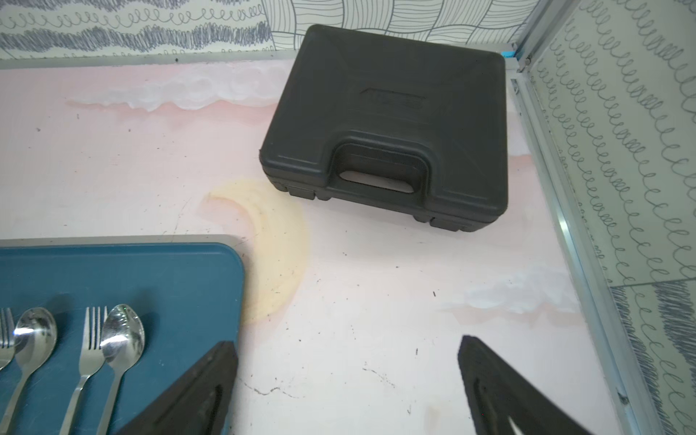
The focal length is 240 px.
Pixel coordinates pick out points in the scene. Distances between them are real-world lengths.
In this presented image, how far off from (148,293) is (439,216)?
298 millimetres

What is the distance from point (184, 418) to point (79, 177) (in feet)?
1.228

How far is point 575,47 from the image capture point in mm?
330

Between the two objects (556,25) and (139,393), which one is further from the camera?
(556,25)

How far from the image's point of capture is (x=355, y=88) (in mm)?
252

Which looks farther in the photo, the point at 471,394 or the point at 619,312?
the point at 619,312

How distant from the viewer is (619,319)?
0.807 feet

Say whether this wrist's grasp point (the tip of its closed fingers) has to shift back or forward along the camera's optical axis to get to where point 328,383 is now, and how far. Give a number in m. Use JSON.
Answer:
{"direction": "forward", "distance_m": 0.125}

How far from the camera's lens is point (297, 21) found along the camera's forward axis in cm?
35.2

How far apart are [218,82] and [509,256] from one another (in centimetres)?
43.3

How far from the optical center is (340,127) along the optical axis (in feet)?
0.775

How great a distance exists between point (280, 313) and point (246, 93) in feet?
0.930

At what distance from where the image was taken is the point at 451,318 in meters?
0.239

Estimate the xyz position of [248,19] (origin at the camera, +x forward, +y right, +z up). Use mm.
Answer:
(347, -138, 258)

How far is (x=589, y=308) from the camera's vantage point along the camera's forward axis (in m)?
0.248

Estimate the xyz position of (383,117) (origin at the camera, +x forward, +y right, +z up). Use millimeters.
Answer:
(239, 38, 87)

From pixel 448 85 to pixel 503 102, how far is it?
2.26 inches

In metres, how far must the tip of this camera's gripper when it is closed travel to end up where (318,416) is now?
0.165

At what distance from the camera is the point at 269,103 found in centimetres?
34.0

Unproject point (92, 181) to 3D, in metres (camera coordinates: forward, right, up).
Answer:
(0.295, -0.306, 0.036)

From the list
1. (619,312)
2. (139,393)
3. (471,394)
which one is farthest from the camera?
(619,312)

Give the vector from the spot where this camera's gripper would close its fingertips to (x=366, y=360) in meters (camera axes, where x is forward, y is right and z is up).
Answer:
(0.131, 0.020, -0.076)

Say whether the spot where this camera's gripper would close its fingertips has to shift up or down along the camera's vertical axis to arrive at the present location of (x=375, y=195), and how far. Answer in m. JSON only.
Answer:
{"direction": "up", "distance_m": 0.067}

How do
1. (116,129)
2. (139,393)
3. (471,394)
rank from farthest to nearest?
(116,129) → (139,393) → (471,394)

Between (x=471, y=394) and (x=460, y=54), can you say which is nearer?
(x=471, y=394)

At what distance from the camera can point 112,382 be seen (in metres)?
0.220

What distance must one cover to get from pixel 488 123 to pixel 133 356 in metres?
0.390
